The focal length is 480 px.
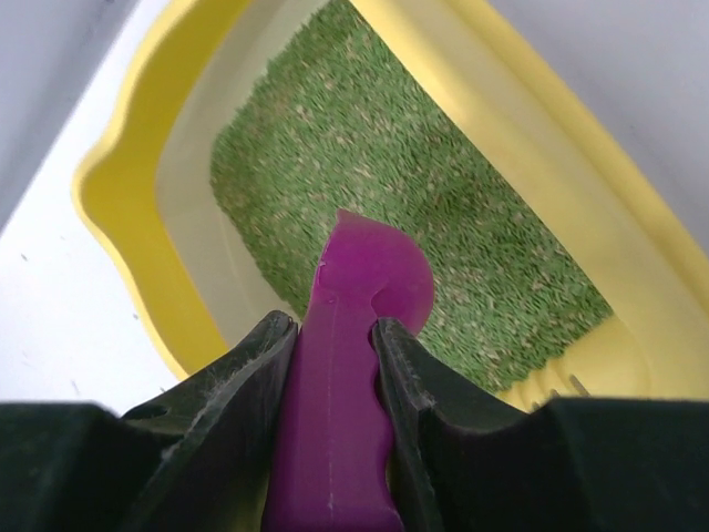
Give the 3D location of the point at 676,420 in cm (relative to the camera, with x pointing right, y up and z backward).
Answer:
(2.3, -1.1, -3.4)

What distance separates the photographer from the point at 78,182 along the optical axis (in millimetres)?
291

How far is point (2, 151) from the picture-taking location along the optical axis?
615mm

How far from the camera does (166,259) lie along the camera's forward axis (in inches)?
13.94

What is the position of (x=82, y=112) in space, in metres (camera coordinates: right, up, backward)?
(-0.326, 0.184, -0.559)

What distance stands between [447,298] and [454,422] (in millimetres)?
253

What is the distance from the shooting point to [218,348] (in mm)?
345

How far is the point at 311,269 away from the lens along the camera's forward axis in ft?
1.276

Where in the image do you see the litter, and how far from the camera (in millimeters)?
(396,155), 332 millimeters

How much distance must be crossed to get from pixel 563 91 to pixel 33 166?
682 mm

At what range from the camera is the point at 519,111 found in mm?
195

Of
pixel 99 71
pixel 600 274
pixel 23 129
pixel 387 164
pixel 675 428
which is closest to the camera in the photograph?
pixel 675 428

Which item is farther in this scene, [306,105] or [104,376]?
[104,376]

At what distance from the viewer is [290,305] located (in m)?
0.414

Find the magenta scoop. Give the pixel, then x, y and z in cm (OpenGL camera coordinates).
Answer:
[368,278], at (0.4, -0.4, -15.3)

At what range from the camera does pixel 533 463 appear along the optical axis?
4.2cm

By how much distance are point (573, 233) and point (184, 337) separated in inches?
9.64

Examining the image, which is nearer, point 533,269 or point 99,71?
point 533,269

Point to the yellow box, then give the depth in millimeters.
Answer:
(552, 145), 195 millimeters

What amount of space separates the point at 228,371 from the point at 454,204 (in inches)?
9.57
